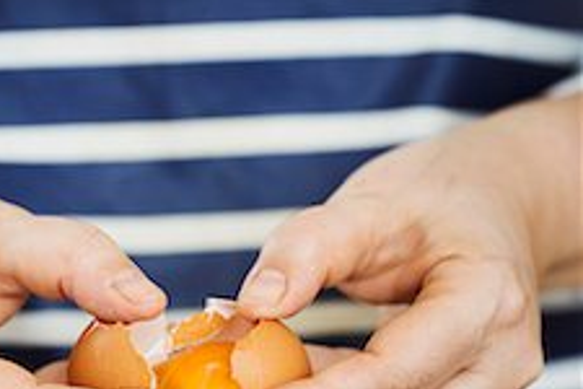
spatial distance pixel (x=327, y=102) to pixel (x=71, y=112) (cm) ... 8.2
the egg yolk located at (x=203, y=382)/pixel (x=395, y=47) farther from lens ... pixel (x=395, y=47)
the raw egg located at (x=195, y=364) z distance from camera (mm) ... 768
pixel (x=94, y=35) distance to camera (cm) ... 91.1
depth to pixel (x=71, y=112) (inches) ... 35.9
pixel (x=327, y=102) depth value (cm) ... 91.6
